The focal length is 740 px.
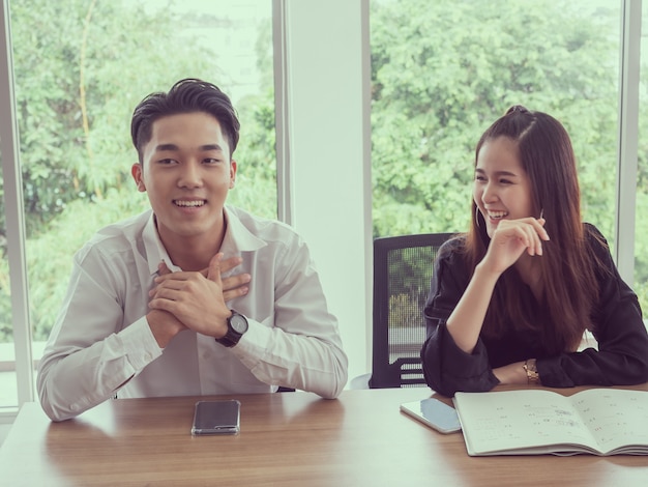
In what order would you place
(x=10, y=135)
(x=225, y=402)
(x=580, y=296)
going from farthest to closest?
(x=10, y=135) > (x=580, y=296) > (x=225, y=402)

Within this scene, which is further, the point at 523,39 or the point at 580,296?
the point at 523,39

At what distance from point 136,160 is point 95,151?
0.57 feet

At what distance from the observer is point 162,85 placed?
2977 mm

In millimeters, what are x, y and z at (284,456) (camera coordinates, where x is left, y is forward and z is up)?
(71, 1316, -381)

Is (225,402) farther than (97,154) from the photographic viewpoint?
No

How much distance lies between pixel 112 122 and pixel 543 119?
6.00 feet

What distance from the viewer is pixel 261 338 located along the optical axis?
163cm

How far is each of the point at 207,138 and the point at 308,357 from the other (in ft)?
1.87

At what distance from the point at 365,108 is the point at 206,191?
4.55ft

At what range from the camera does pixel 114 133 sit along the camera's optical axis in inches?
118

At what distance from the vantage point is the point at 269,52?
297 centimetres

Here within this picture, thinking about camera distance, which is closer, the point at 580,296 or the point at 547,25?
the point at 580,296

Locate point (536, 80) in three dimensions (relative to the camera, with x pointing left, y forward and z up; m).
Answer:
(-0.89, 3.09, 0.68)

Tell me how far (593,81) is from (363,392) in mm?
2048

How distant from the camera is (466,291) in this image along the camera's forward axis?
1.72 m

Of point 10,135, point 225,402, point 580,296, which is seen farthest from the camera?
point 10,135

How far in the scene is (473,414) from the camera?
4.76 feet

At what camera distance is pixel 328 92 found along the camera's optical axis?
2973mm

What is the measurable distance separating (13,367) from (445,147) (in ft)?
6.79

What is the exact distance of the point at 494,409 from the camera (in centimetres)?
147

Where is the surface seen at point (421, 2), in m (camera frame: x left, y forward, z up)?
(-0.40, 3.00, 0.98)

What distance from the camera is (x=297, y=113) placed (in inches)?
118
